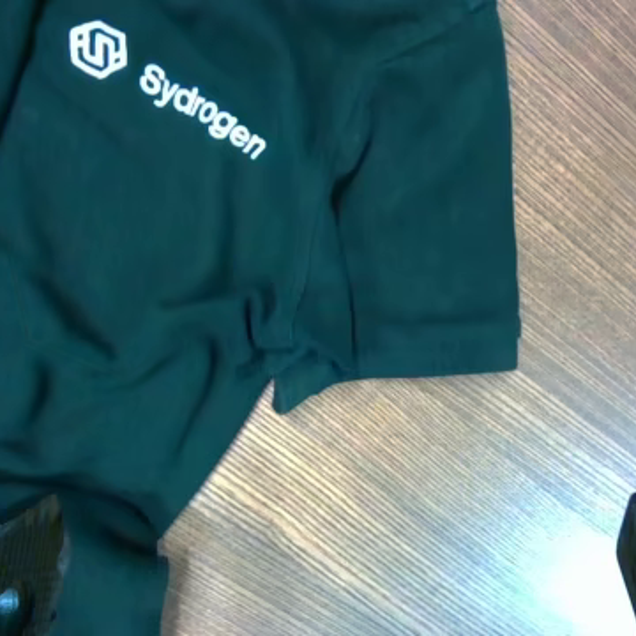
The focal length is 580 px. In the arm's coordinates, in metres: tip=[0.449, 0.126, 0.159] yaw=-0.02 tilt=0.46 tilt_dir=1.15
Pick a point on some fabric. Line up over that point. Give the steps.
Fabric: at (143, 204)
Where the gripper would land: (280, 389)
Offset right in the picture ≈ -0.056 m
Offset up in the picture ≈ 0.077 m
Picture right, in the arm's axes = (cos(yaw), sin(yaw)) = (cos(-0.02), sin(-0.02)) = (1.000, -0.020)
Picture up, in the arm's axes = (-sin(yaw), cos(yaw)) = (0.020, 1.000)
Move = offset right × picture right + offset up × picture up = -0.056 × (1.000, -0.020) + 0.077 × (0.020, 1.000) = (-0.054, 0.078) m
New position = tip + move = (0.449, 0.126) + (-0.054, 0.078) = (0.395, 0.204) m
Length of the move = √((-0.054)² + 0.078²) = 0.095 m
Already lined up (within 0.02 m)? 0.095 ≥ 0.02, so no
